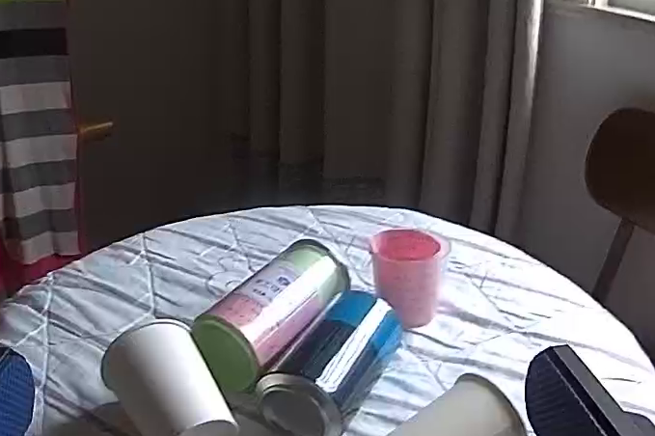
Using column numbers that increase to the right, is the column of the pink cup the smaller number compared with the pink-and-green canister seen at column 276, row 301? no
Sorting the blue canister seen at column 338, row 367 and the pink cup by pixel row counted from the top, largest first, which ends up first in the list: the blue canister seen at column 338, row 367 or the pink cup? the blue canister
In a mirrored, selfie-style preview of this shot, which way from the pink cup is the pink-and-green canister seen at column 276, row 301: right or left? right
